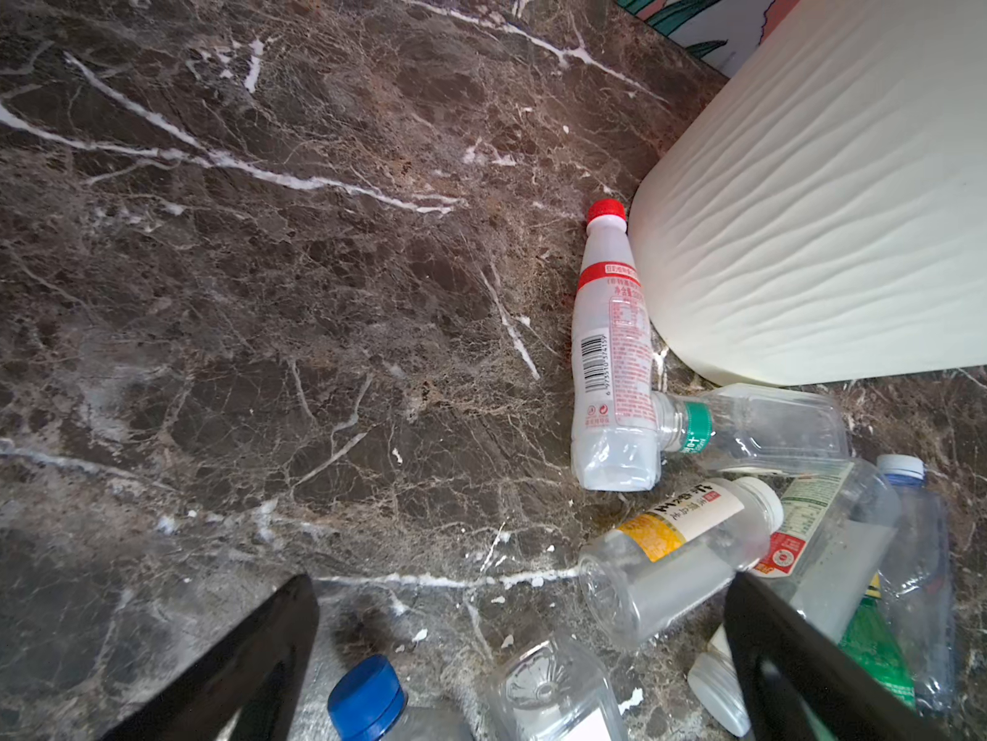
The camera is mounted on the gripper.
How far does the hand have to reach forward to get level with the bin at pixel (867, 192)? About 141 millimeters
I want to point straight at the bin at pixel (867, 192). In my camera view, up or down? Up
My fingers vs the bin at pixel (867, 192): how far apart, left to right? Right by 161 millimeters
